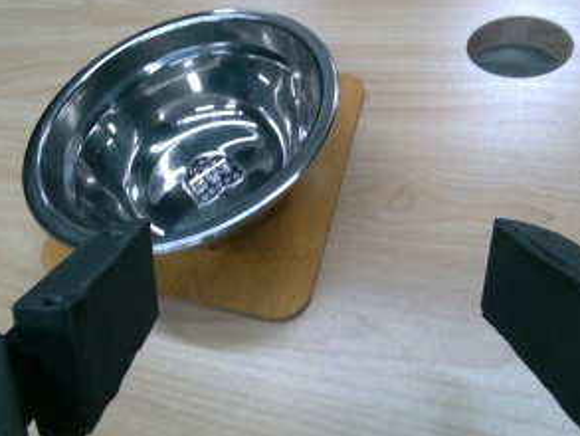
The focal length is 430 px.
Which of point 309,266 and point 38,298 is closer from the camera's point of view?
point 38,298

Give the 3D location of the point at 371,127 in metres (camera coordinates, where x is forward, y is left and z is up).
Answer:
(0.216, -0.041, 0.045)

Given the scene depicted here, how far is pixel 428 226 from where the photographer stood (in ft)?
0.592

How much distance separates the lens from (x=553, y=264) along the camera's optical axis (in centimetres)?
7.5

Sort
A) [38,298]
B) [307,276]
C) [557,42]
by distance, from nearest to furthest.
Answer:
[38,298] < [307,276] < [557,42]

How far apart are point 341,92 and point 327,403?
0.503 ft

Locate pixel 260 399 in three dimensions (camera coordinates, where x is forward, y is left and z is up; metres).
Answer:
(0.157, 0.011, -0.066)

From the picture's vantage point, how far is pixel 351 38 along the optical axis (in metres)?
0.257

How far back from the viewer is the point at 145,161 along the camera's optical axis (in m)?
0.215

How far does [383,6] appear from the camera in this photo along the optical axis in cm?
26.8

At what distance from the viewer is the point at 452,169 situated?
0.193 metres

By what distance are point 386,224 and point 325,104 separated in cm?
5.9

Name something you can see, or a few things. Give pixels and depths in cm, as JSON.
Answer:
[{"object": "round shiny steel bowl", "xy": [181, 127], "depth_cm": 22.0}, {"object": "flat wooden coaster", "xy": [282, 266], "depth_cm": 18.1}]

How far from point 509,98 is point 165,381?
0.661 ft

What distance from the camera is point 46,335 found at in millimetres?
63

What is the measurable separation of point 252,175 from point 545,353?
0.486ft

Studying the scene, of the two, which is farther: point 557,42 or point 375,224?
point 557,42

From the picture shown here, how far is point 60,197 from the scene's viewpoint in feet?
0.574
